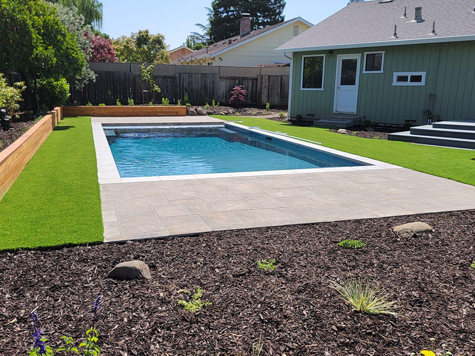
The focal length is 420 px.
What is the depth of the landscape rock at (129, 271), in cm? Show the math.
Edge pixels: (108, 274), (150, 272)
Physical size ≈ 31.9 cm
Apparent size = sqrt((150 - 108)^2 + (274 - 272)^2) = 42 px
Distance from the camera = focal length * physical size / apparent size = 420 * 31.9 / 42 = 319.0 cm
